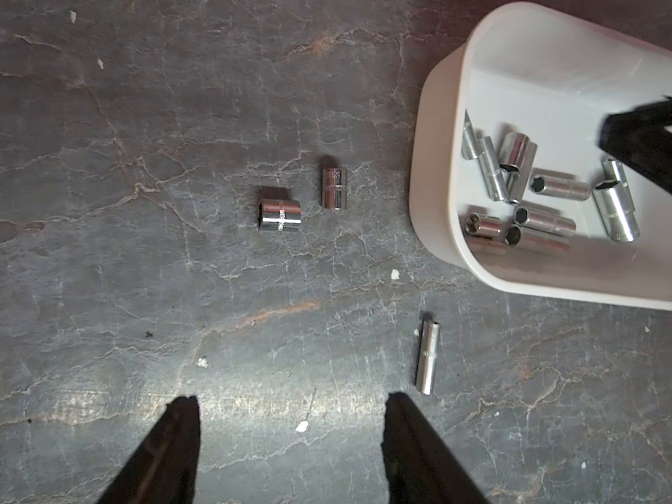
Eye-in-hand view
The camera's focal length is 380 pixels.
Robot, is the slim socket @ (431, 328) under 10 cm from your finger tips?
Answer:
no
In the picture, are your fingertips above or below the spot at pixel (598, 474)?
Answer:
above
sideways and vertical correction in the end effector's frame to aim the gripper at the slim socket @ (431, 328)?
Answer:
right 10.3 cm and down 11.8 cm
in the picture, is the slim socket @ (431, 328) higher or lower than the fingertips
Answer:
higher
